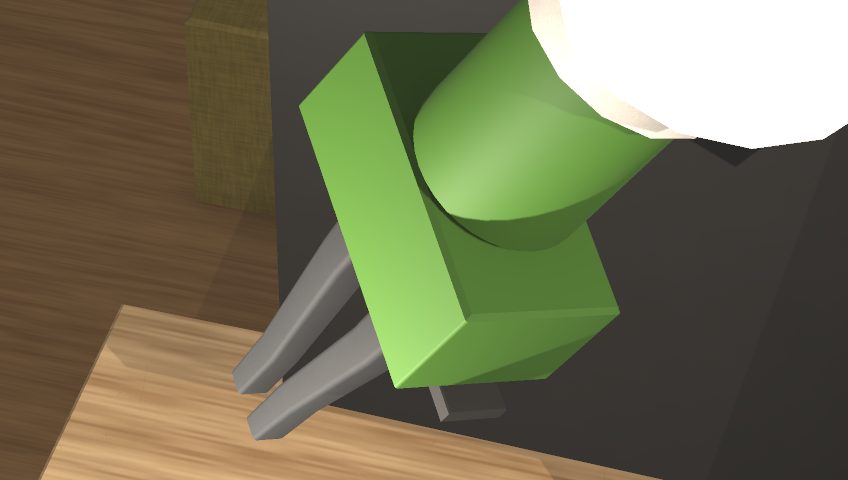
Question: I'd like the distance from the camera to the point at (511,416). Give it in feet. Just the number.
Answer: 5

Question: what depth is the point at (820,162) at
Give it in feet. Just the number.
Answer: 4

Question: Tell me which of the point at (664,22) and the point at (624,434) is more distant from the lens.
Answer: point at (624,434)

